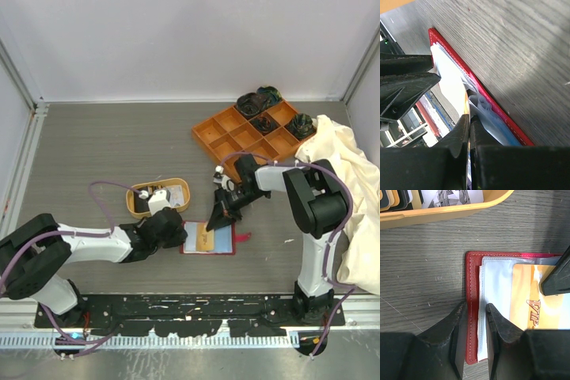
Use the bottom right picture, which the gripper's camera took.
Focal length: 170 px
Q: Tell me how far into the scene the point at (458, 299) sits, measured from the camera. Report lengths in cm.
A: 14.8 cm
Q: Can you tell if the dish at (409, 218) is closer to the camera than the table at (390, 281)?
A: Yep
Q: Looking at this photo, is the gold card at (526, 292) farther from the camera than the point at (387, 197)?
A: Yep
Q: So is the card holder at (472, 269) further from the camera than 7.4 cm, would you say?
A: Yep
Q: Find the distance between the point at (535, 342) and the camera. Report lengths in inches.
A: 1.3 in
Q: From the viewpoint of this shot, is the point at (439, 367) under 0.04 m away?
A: Nope
